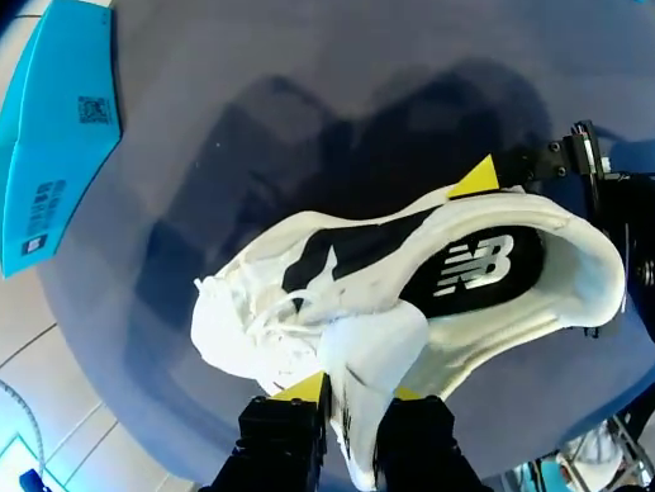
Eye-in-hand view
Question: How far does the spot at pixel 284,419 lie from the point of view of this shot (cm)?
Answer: 7.7 centimetres

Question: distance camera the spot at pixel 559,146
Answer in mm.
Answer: 97 millimetres

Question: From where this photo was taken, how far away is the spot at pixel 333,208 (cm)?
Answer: 19.8 centimetres

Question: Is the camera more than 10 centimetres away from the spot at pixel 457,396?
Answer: yes

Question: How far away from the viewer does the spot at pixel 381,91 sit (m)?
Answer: 0.169 metres

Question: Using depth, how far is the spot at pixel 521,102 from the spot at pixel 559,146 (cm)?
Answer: 7.8 centimetres

